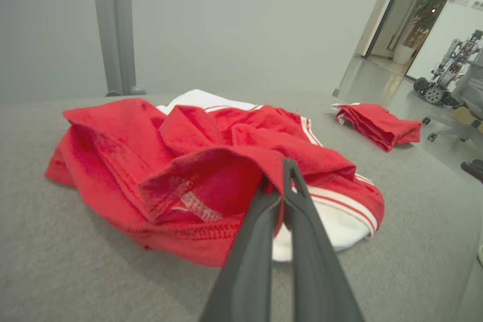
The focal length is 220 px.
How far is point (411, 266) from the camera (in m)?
0.216
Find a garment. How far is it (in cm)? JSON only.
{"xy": [388, 131], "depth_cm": 37.9}
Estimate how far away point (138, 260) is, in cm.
14.2
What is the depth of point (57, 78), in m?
0.467
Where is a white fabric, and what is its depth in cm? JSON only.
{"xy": [347, 226], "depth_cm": 19.7}
